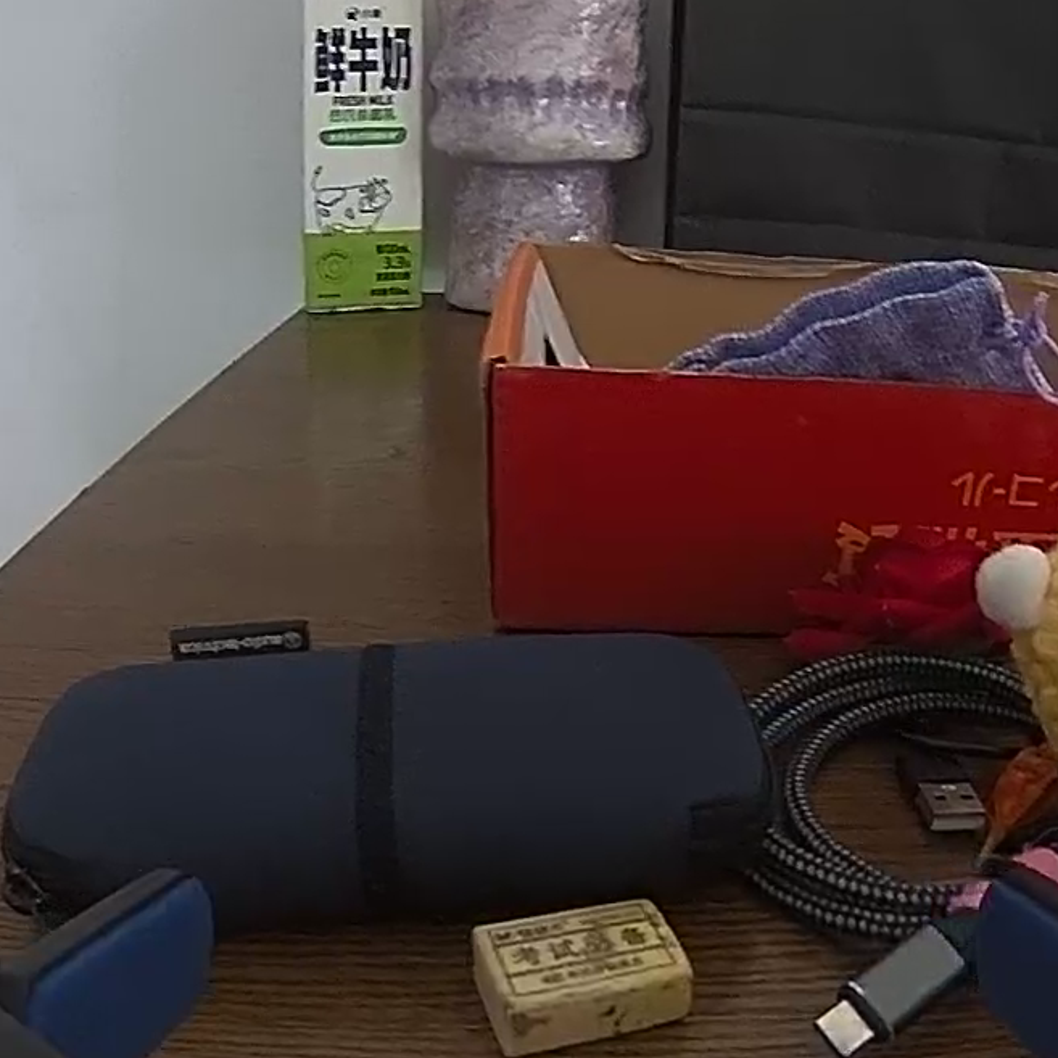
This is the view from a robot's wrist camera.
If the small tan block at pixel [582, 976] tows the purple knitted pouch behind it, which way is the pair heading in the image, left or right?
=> Left.
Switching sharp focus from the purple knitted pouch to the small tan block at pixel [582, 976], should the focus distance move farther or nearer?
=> Nearer.
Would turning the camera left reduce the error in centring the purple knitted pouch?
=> No.
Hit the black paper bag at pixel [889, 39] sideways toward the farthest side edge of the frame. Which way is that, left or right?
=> Left.
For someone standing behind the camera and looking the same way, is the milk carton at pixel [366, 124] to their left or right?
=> Left.
